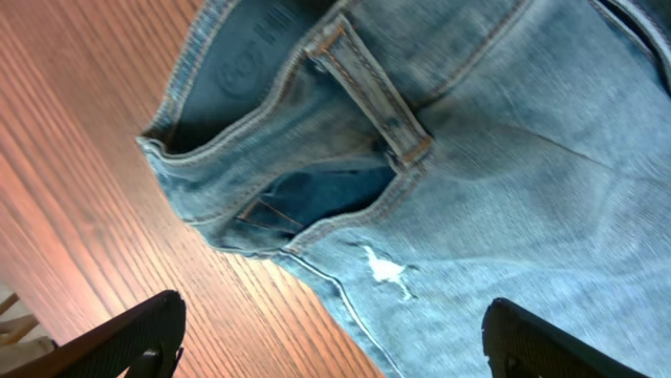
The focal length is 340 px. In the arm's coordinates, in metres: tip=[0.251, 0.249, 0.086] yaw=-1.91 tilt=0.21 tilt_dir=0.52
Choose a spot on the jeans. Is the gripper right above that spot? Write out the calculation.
Jeans: pixel (325, 180)
Going straight down, the gripper lands at: (359, 215)
Gap right in the picture ≈ -0.015 m
Gap up in the picture ≈ 0.017 m
Picture right, in the arm's axes = (cos(yaw), sin(yaw)) = (cos(-1.91), sin(-1.91)) = (-0.333, -0.943)
Picture up, in the arm's axes = (-sin(yaw), cos(yaw)) = (0.943, -0.333)
Move = gap right × picture right + gap up × picture up = -0.015 × (-0.333, -0.943) + 0.017 × (0.943, -0.333) = (0.021, 0.008) m
New position = tip + move = (0.251, 0.249) + (0.021, 0.008) = (0.272, 0.257) m
Length of the move = √(0.021² + 0.008²) = 0.022 m
Lined up (within 0.02 m)? 0.022 ≥ 0.02, so no
